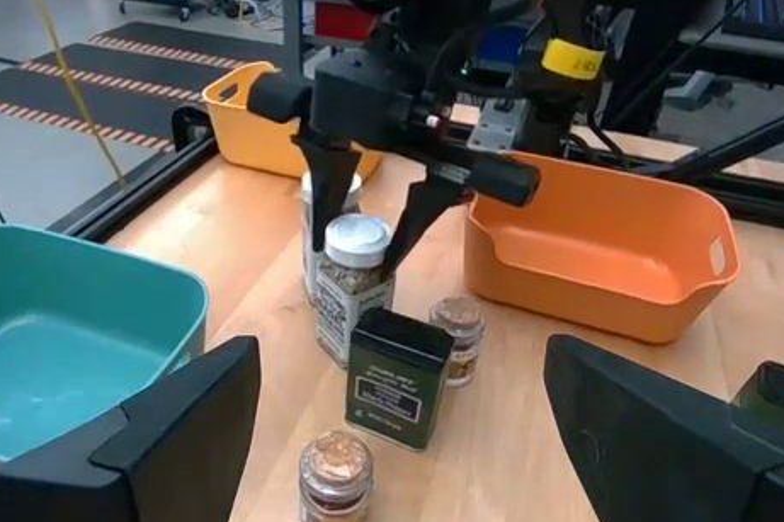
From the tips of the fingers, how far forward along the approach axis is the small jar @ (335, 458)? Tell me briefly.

Around 13.9 cm to go.

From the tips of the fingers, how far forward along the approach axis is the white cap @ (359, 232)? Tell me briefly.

Around 25.4 cm to go.

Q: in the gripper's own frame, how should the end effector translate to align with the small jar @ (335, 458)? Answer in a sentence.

Correction is 1.6 cm left and 13.4 cm down.

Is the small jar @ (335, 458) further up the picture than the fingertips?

No.

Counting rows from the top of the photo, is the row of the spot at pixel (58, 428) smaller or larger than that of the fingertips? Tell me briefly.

The row number is larger for the spot at pixel (58, 428).

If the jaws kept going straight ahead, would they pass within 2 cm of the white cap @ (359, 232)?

no

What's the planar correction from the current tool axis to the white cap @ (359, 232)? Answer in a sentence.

It's 0.2 cm left and 4.5 cm down in the gripper's frame.

